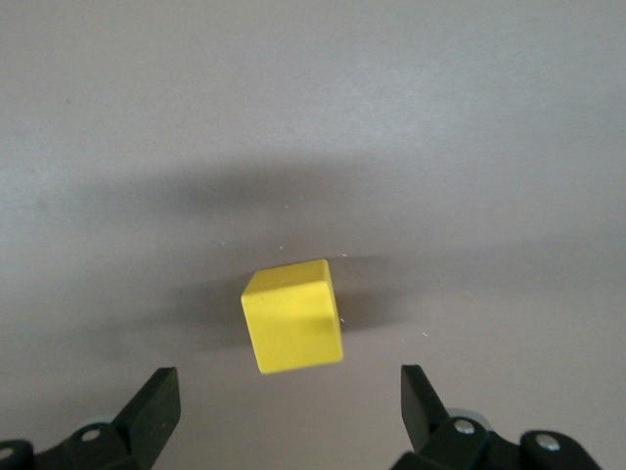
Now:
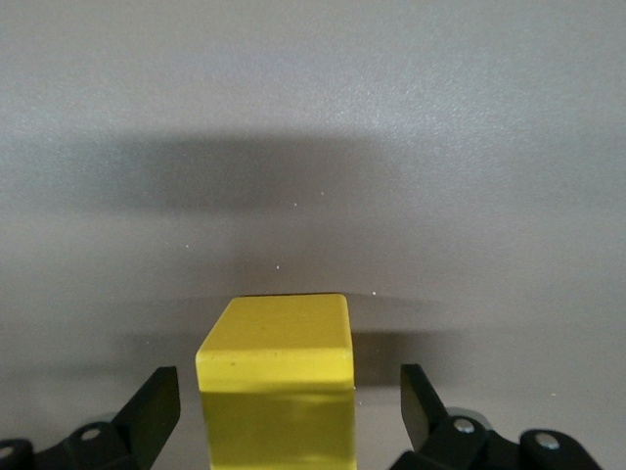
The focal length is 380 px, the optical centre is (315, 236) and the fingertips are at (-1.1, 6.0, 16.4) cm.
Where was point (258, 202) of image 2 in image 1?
[263, 209]
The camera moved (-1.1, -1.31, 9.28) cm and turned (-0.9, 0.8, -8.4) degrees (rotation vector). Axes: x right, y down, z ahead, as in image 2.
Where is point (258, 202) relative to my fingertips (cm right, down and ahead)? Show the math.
Match in image 1: (263, 209)
Lens distortion: small
Without the rotation = (263, 209) rotated by (0.9, -0.8, 8.4) degrees = (262, 195)
Disparity in y = 195 - 202 = -7 px, too small to triangulate
Estimated depth ~ 15.4 cm
Right of the camera = (x - centre x) * depth / focal length = (258 - 315) * 15.4 / 380 = -2.3 cm
Down from the camera = (y - centre y) * depth / focal length = (202 - 236) * 15.4 / 380 = -1.4 cm
From the fingertips = (right, down, depth) - fingertips = (-2.3, -1.4, 15.4) - (-1.1, 6.0, 16.4) = (-1.2, -7.4, -1.0) cm
Between the fingers? no
